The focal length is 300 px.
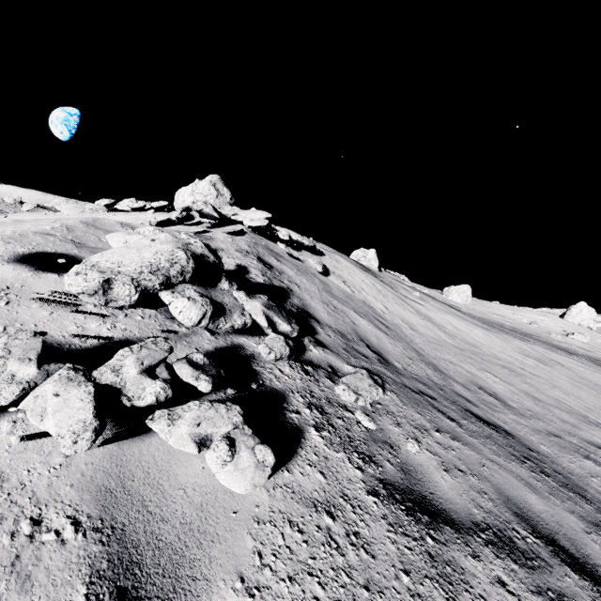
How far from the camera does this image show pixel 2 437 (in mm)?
2000

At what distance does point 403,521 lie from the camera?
8.71ft

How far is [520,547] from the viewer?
116 inches

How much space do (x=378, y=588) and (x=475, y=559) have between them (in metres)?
1.15

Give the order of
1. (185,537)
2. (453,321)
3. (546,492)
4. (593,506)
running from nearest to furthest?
(185,537) → (546,492) → (593,506) → (453,321)

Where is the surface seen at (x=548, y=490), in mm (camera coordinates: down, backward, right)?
(2670, -4219, 3487)

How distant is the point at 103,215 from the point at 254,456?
56.9ft

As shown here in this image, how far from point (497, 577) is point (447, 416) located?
2775 mm

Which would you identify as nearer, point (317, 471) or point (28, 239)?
point (317, 471)

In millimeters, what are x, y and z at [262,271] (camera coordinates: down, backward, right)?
(-716, -7508, -950)

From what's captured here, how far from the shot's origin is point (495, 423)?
6309mm

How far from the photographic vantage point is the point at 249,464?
2.27 meters

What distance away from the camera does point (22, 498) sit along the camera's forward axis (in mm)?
1754

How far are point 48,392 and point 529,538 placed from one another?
15.1 ft

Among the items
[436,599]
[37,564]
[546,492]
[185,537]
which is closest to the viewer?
[37,564]

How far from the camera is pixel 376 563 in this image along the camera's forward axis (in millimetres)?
2217

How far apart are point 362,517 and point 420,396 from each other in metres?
3.36

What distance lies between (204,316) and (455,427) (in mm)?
4257

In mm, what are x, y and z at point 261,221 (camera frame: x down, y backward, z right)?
(-3138, -11883, -1541)

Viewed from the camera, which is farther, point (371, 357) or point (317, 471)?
point (371, 357)

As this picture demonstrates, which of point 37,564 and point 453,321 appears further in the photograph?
point 453,321

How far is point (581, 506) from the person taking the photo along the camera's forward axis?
14.0 ft

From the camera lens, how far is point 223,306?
12.8ft
